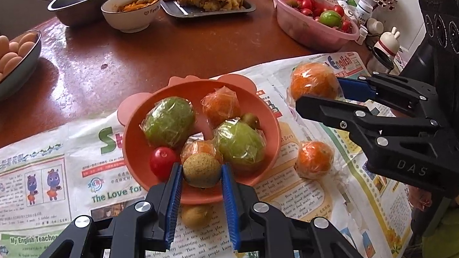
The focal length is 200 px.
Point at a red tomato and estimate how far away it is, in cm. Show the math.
Position in the image: (163, 162)
Endpoints: (153, 173), (174, 151)
Apparent size = sqrt((174 - 153)^2 + (173 - 151)^2) = 30 px
Real size: about 2.7 cm
Depth = focal length * real size / apparent size = 200 * 2.7 / 30 = 18.0 cm
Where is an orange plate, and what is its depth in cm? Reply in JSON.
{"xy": [133, 142], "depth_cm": 18.4}
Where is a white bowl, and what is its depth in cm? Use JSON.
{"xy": [130, 19], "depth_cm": 29.2}
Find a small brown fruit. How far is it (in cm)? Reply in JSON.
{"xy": [198, 214], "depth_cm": 15.0}
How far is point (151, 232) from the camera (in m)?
0.069
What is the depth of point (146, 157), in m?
0.186
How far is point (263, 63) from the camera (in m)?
0.296
